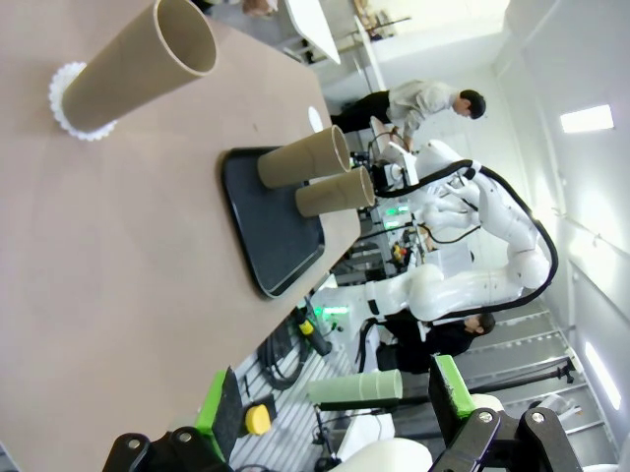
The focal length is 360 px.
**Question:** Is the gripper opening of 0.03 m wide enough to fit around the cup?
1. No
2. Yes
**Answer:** 1

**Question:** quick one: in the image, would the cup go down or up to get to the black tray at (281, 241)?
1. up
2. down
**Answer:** 2

